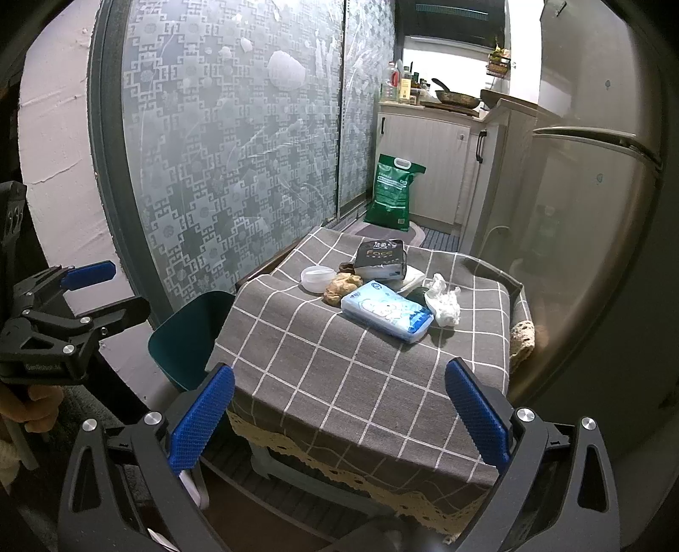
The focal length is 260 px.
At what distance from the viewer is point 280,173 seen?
0.770m

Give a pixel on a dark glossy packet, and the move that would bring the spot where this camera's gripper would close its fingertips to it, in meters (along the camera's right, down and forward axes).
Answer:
[380, 256], offset (0.046, -0.070, 0.164)

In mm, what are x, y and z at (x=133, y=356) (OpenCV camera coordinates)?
(-445, 153, 418)

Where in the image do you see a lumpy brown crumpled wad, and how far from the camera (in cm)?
(342,287), 26.2 cm

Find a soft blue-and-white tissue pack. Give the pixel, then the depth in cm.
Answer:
[385,310], 21.8 cm

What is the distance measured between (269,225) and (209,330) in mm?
404

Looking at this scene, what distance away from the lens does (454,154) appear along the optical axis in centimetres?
119.4

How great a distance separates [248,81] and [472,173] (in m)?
1.214

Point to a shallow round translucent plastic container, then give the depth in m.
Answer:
(317,278), 0.277 m

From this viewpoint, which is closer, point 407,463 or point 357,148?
point 407,463

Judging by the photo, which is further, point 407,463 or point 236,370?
point 236,370

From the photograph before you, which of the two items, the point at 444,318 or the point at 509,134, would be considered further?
the point at 509,134

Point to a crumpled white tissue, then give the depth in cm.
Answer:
(443, 299), 24.5 cm

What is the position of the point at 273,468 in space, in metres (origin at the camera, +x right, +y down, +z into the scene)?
(-0.116, 0.320, 0.367)

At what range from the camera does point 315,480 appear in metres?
0.334

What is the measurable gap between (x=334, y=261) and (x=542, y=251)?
280 millimetres

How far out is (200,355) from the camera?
55.1cm

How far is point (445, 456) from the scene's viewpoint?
0.158m

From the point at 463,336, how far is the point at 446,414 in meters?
0.082

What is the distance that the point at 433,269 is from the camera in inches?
12.33

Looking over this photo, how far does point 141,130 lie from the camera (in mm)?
323

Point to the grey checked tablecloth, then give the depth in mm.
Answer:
(340,365), 207 mm

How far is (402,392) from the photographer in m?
0.187
